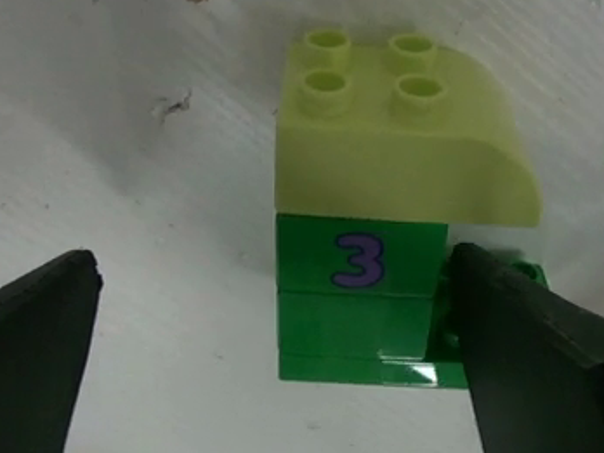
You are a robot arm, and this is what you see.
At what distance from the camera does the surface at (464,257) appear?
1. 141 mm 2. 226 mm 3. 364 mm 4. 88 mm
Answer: 1
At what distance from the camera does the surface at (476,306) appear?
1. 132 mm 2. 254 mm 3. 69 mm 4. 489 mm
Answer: 1
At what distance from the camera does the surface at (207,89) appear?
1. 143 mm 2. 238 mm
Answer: 1
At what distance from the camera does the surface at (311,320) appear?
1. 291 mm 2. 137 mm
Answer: 2
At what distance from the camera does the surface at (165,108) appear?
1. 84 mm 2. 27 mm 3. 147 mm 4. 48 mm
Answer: 3
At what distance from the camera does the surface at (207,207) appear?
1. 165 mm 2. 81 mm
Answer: 1
